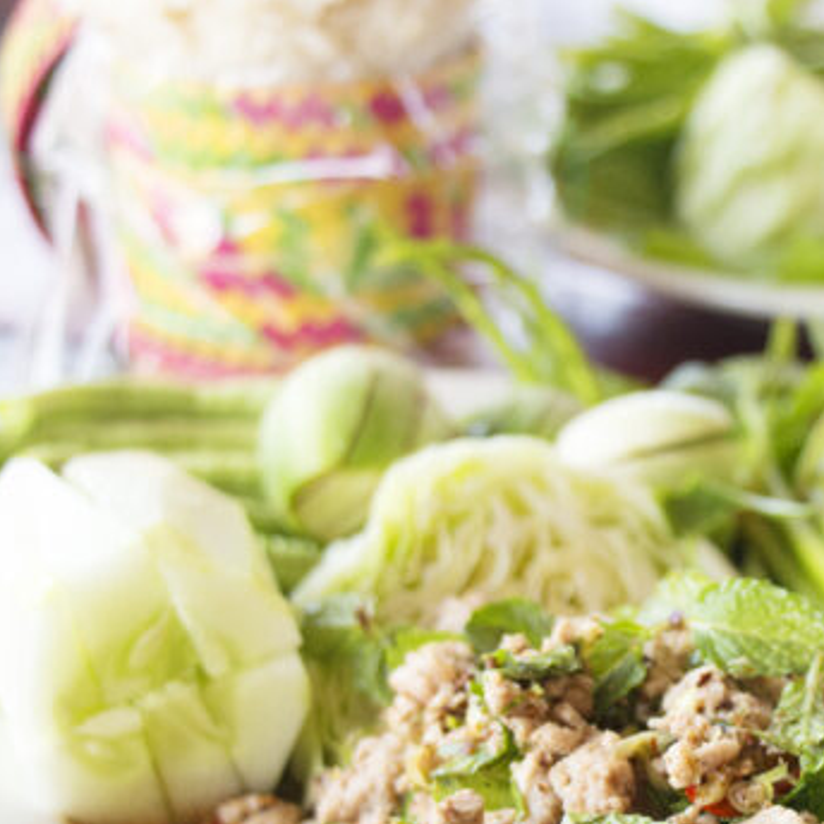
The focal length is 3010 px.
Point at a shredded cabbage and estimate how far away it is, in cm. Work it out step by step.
Pixel: (499, 532)
Edges: (322, 556), (667, 528)
Apparent size = sqrt((667 - 322)^2 + (556 - 528)^2) = 346 px
Real size ≈ 5.9 cm
Depth = focal length * real size / apparent size = 3010 * 5.9 / 346 = 51.3 cm
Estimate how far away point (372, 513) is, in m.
0.517
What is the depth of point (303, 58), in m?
0.590
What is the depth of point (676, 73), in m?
0.729
